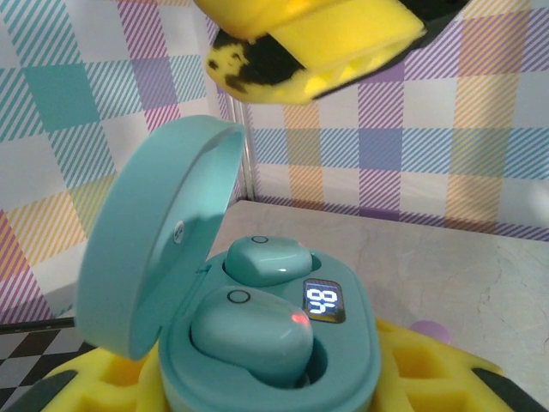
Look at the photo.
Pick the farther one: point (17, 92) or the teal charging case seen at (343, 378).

point (17, 92)

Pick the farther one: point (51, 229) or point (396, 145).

point (396, 145)

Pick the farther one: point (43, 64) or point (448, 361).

point (43, 64)

